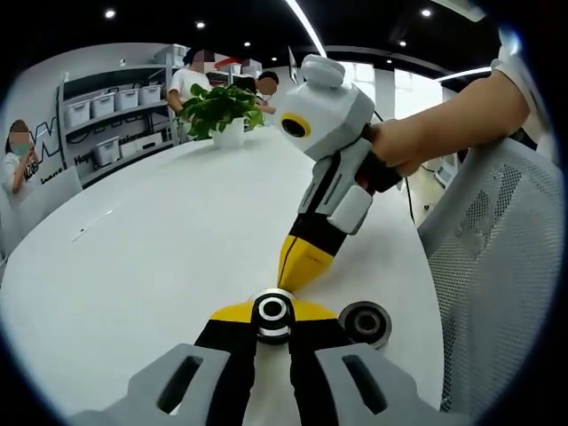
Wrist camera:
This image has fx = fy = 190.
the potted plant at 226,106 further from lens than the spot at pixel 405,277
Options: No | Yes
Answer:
Yes
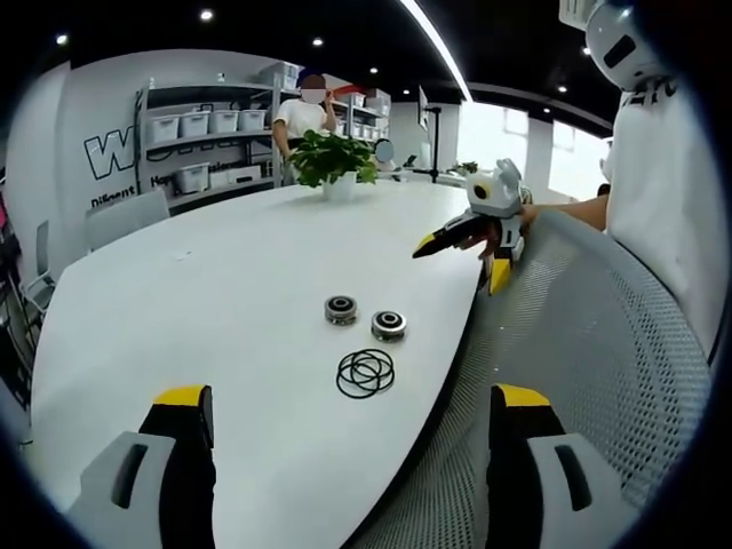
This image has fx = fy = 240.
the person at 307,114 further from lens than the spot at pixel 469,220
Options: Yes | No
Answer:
Yes
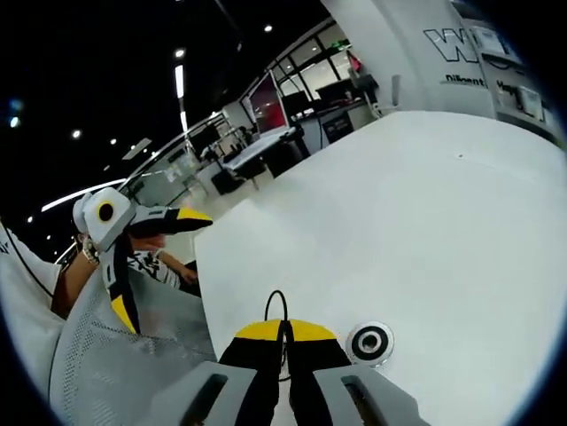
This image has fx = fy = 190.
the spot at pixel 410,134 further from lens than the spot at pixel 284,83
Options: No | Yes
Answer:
No
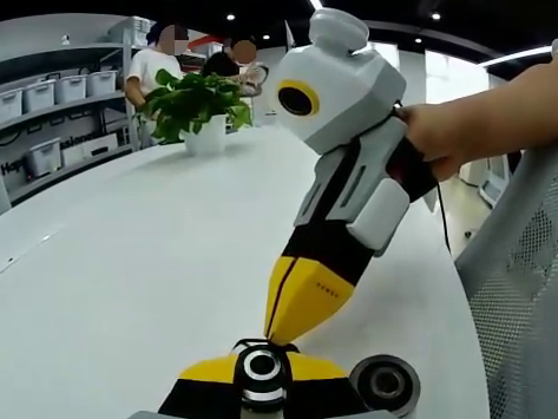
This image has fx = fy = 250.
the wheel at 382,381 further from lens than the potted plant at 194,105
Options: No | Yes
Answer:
No
